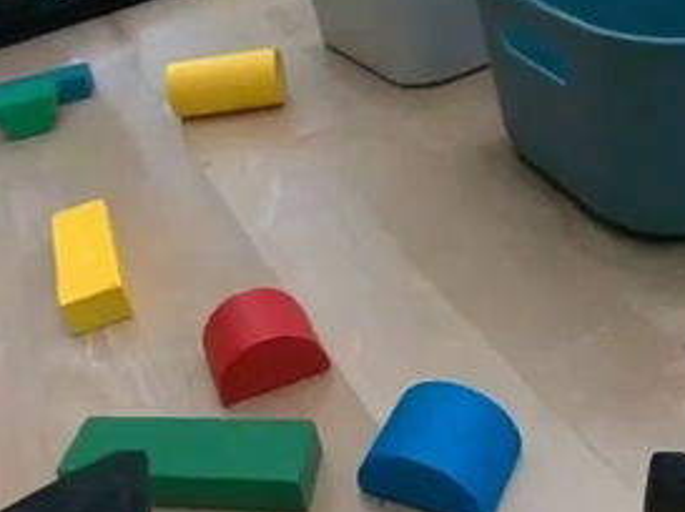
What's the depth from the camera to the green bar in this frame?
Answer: 229 mm.
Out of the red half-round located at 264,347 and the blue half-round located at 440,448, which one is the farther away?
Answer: The red half-round.
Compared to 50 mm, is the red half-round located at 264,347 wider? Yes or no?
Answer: No.
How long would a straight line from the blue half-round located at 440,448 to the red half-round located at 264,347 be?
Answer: 72 mm.
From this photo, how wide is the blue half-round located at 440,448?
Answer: 36 mm.
